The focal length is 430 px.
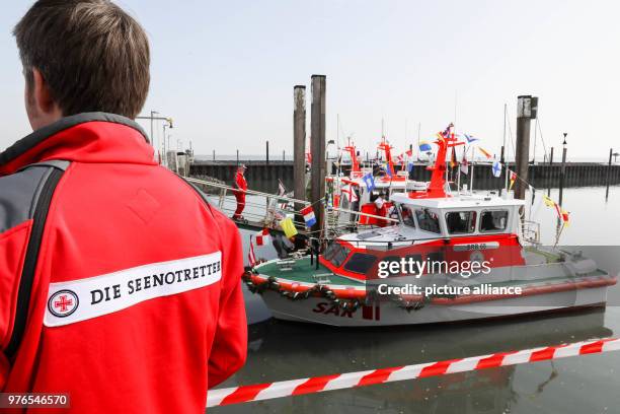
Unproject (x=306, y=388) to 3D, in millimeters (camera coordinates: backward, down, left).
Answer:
(-2939, 1224, 24)

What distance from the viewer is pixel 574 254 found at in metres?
10.5

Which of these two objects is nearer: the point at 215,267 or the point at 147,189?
the point at 147,189

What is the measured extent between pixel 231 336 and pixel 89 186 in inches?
22.6

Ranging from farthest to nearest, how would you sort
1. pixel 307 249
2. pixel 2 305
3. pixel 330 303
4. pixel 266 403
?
pixel 307 249
pixel 330 303
pixel 266 403
pixel 2 305

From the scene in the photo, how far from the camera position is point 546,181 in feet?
161

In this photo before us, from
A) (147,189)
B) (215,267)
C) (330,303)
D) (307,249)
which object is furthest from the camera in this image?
(307,249)

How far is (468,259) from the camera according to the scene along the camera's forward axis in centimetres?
903

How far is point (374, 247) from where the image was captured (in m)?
8.83

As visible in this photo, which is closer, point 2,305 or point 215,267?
point 2,305

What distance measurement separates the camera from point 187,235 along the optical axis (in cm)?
91

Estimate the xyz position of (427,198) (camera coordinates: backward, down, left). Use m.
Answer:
(-9.60, -0.19, -2.59)

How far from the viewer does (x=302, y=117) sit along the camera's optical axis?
13102mm

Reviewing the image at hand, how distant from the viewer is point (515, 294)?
9203 mm

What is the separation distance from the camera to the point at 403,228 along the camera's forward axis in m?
9.93

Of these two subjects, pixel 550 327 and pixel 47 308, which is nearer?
pixel 47 308

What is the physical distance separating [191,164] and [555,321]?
32.3m

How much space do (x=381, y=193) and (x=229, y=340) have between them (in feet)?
47.2

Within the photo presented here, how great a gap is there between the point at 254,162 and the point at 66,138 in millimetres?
49156

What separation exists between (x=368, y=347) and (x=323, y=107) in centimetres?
608

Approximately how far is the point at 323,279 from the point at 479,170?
41.4 metres

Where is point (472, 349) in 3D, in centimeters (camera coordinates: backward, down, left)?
(-822, 269, -308)

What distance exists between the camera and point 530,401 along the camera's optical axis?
6383 mm
